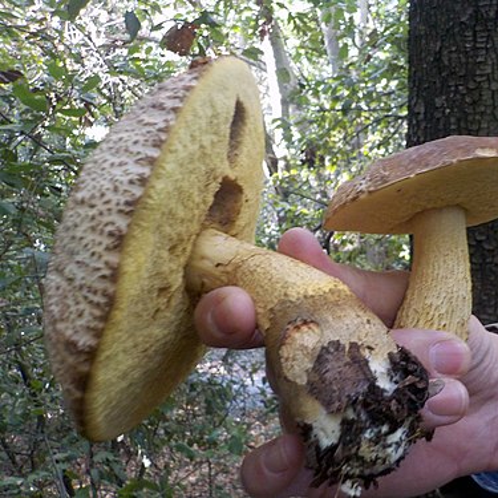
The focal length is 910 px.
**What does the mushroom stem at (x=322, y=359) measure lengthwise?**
Maybe 4.3 in.

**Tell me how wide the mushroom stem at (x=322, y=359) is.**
Looks like 1.8 in.

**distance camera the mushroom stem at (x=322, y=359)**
The mushroom stem at (x=322, y=359) sits about 12.9 in away.

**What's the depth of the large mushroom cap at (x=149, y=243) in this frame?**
It's 12.7 in away.

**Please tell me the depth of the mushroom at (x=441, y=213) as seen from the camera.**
It's roughly 15.7 in from the lens.

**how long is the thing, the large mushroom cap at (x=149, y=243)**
It comes to about 5.7 in.

